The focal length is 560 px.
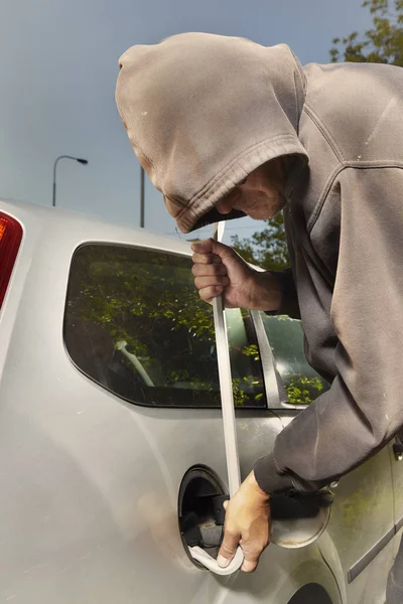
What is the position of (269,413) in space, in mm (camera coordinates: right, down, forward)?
(212, 348, 1739)

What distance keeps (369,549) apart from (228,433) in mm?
1008

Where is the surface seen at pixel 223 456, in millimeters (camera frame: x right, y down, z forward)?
(57, 403, 1453)

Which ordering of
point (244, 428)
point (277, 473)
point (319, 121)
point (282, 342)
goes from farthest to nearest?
point (282, 342) > point (244, 428) > point (277, 473) > point (319, 121)

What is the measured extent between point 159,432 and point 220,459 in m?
0.23

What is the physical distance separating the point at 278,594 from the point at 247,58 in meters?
1.38

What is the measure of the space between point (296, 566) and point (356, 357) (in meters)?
0.90

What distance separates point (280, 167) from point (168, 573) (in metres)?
0.92

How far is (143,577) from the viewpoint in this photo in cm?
119

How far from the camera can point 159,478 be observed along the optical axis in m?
1.25

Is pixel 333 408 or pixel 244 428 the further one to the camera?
pixel 244 428

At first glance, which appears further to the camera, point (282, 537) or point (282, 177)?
point (282, 537)

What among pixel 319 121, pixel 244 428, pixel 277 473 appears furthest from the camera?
pixel 244 428

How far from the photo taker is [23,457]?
104cm

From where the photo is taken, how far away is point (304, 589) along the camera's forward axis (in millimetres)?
1656

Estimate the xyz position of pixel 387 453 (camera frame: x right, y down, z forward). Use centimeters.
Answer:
(70, 57, 210)

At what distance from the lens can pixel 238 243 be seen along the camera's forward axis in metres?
8.13

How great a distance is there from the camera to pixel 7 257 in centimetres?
119

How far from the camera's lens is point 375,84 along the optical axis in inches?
41.7

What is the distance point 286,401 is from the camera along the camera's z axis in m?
1.84

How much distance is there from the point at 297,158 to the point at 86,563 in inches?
34.5

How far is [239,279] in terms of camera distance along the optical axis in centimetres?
156

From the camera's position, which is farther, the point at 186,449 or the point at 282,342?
the point at 282,342
